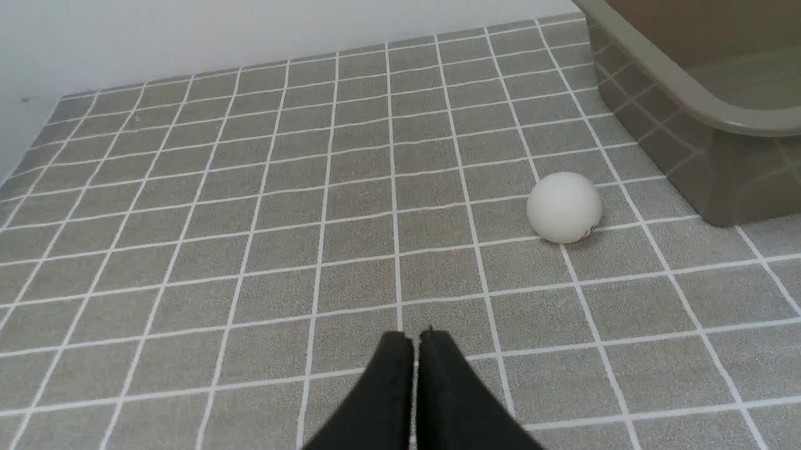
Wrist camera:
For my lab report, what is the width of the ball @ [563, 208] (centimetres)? 3.9 centimetres
